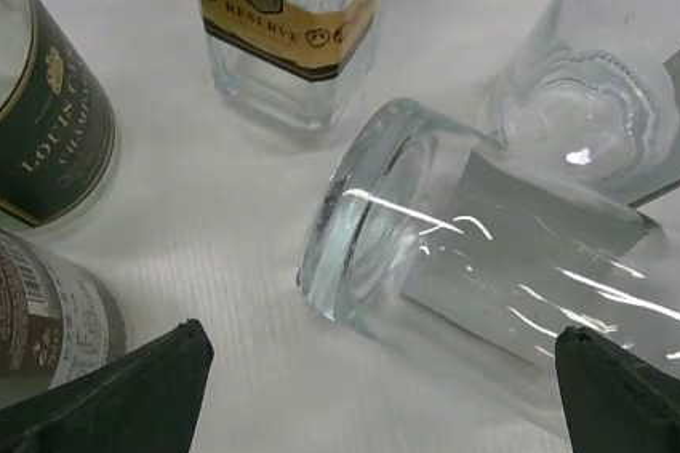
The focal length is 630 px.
how far left or right do the fingers have to go to be in line with the wine bottle at <2, 322>
1) left: 9 centimeters
2) right: 9 centimeters
1
